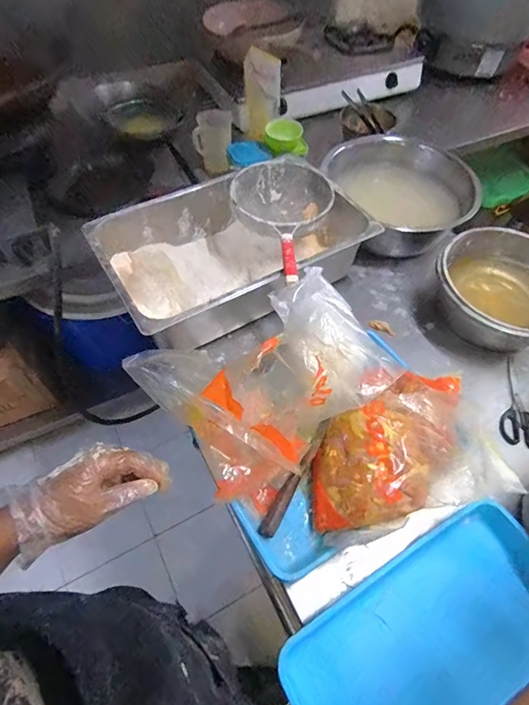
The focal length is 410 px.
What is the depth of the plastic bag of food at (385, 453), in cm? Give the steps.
Opposite edges: (404, 372), (403, 517)
Actual size ≈ 23.1 cm
Size in the image = √((404 - 403)² + (517 - 372)²) = 145 px
Depth = focal length × actual size / size in the image = 410 × 23.1 / 145 = 65.3 cm
